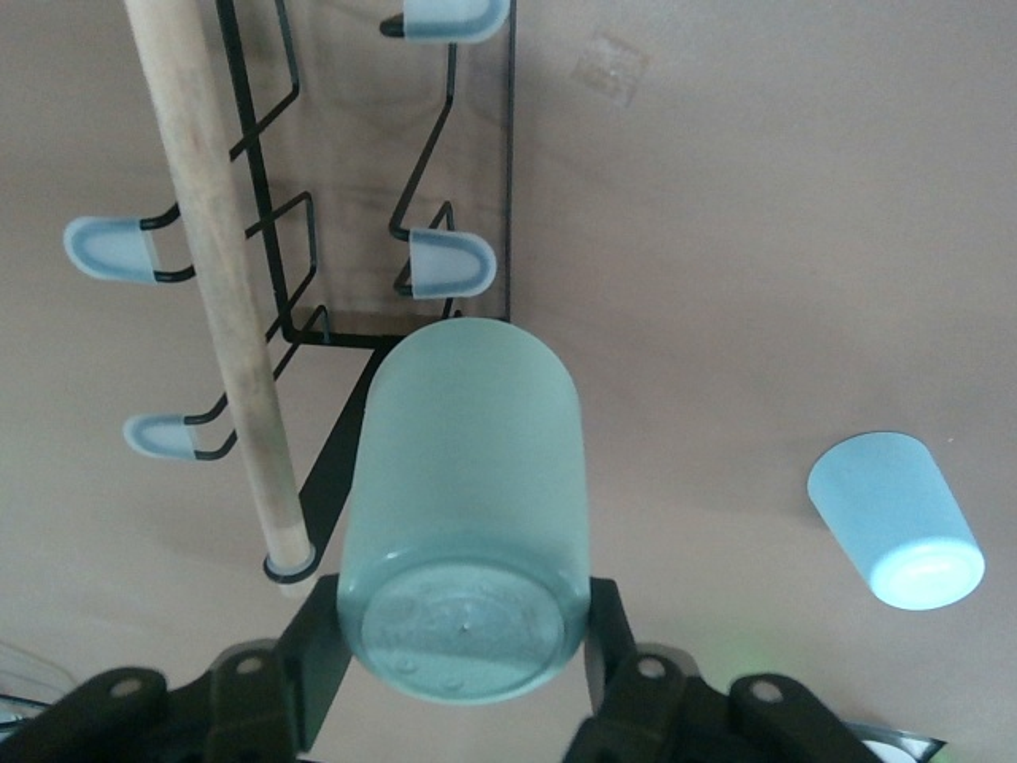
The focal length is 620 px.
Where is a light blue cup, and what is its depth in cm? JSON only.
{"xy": [464, 576], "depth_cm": 12.9}
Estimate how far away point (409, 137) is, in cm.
29.8
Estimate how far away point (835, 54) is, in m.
0.267
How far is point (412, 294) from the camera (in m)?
0.193
